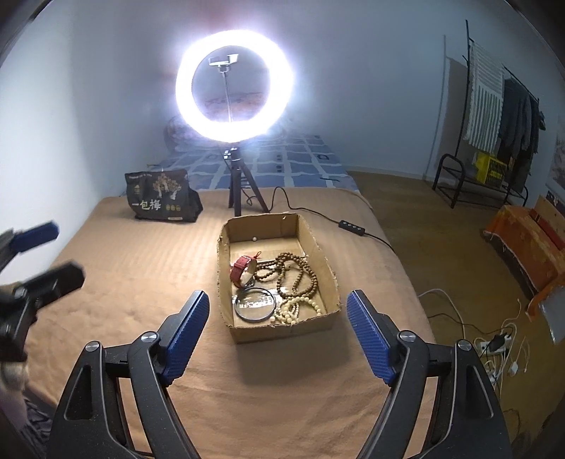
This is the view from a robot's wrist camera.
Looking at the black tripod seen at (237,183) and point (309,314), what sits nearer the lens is point (309,314).
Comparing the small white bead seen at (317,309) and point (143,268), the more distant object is point (143,268).
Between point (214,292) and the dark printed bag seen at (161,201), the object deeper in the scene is the dark printed bag seen at (161,201).
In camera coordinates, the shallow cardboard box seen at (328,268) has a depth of 0.34 m.
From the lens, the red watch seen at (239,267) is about 0.35 m away.
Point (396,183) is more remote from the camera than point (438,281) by 0.85 m.
